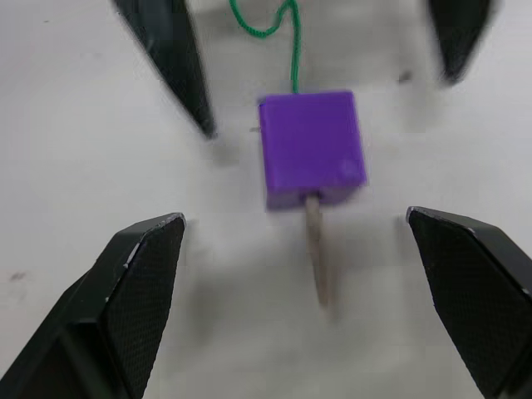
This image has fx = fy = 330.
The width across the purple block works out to 3 centimeters.
